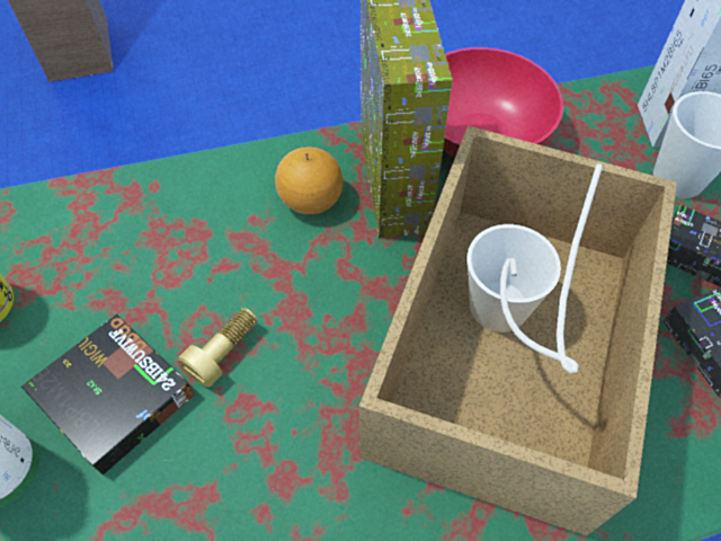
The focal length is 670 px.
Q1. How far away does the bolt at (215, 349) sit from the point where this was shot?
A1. approx. 60.7 centimeters

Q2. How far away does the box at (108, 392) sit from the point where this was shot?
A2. approx. 58.6 centimeters

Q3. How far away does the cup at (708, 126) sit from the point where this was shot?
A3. approx. 72.3 centimeters

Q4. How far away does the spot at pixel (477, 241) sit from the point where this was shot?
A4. approx. 60.6 centimeters

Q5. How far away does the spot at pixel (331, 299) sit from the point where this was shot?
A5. approx. 66.8 centimeters

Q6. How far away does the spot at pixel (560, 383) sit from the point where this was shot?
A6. approx. 61.3 centimeters

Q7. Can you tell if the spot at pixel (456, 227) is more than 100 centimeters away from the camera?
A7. no

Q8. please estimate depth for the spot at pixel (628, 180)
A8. approx. 60.3 centimeters

